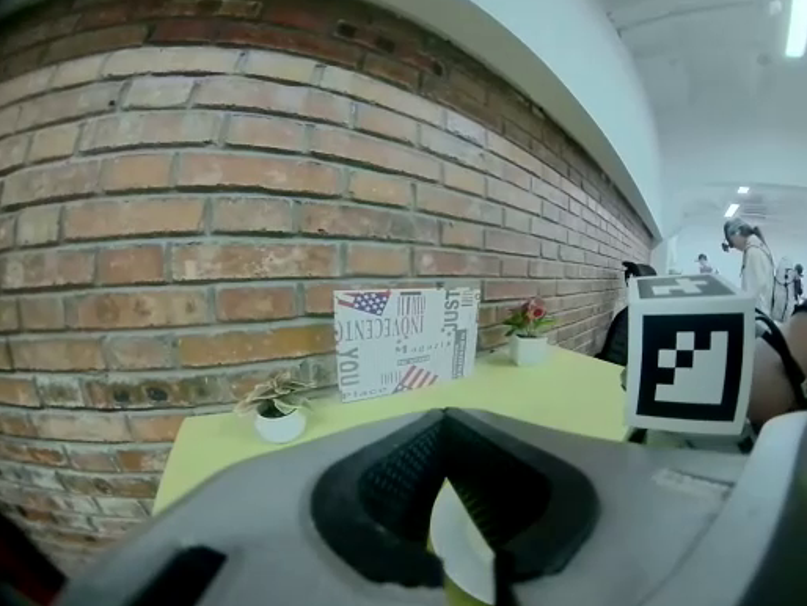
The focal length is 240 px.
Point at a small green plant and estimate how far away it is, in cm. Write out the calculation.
Position in the image: (529, 321)
Endpoints: (508, 335), (546, 311)
Size in the image = sqrt((546 - 508)**2 + (335 - 311)**2) = 45 px
True size ~ 9.8 cm
Depth = focal length * true size / size in the image = 240 * 9.8 / 45 = 52.3 cm
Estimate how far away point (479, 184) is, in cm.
48.4
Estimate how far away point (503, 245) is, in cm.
55.4
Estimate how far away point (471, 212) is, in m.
0.481
